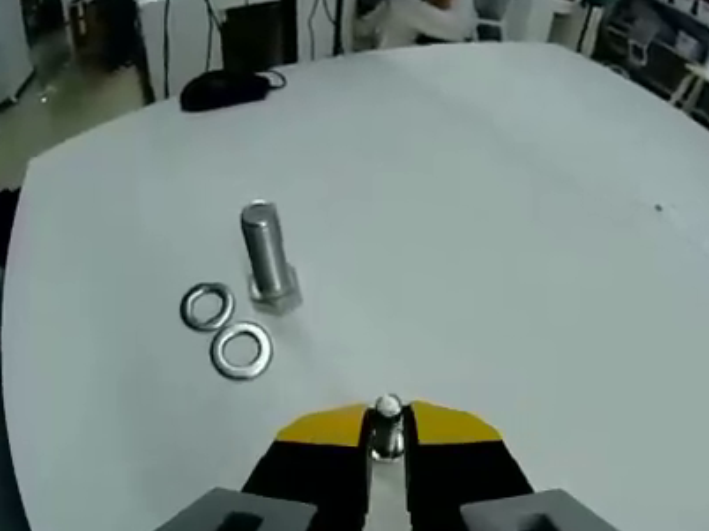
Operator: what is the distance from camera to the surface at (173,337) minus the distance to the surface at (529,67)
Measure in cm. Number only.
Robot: -38.5
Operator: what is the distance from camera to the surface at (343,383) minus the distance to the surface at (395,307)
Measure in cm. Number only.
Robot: -3.4
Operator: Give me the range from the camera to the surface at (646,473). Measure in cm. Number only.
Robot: 14.4
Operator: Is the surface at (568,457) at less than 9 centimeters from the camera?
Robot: no
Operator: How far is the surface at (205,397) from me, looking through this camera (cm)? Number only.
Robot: 18.2
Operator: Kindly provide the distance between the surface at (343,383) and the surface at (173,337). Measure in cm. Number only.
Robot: 10.5
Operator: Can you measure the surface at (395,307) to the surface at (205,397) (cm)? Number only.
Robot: 12.4
